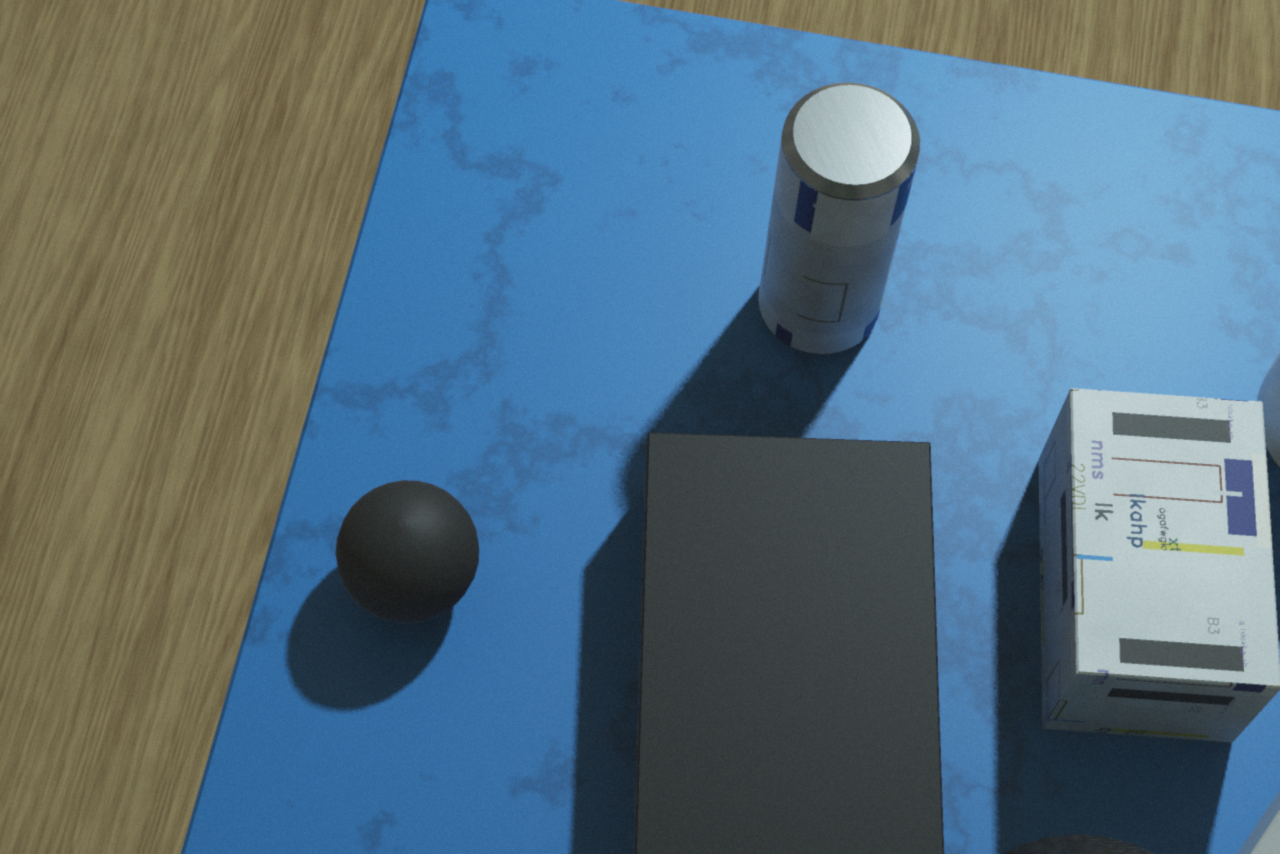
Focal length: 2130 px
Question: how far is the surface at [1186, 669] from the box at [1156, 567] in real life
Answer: About 0.041 m, straight-line.

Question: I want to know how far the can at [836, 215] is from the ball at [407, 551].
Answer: I get 0.209 m.

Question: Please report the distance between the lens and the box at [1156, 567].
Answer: About 0.807 m.

